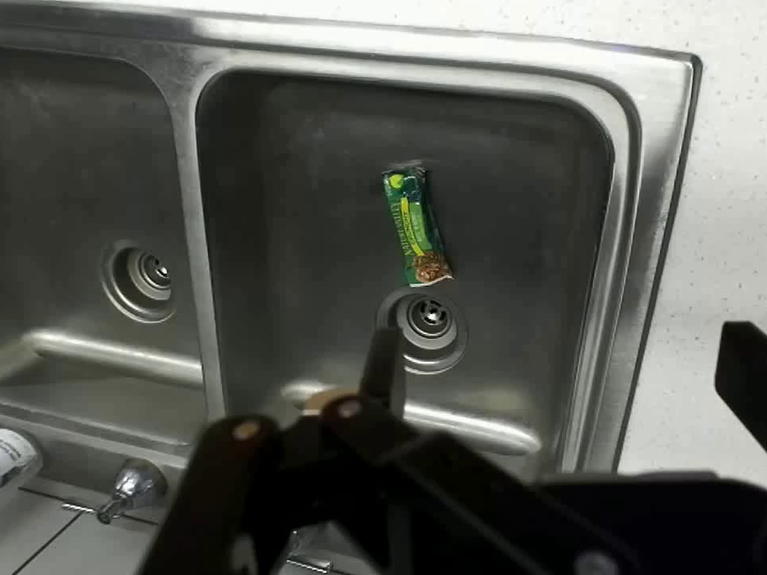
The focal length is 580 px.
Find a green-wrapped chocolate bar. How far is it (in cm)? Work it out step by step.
Pixel: (404, 182)
Edge pixels: (400, 168), (430, 283)
Size in the image = √((430 − 400)² + (283 − 168)²) = 119 px
Actual size ≈ 12.9 cm
Depth = focal length × actual size / size in the image = 580 × 12.9 / 119 = 62.9 cm
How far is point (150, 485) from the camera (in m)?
0.72
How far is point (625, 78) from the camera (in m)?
0.41
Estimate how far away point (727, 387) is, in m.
0.16
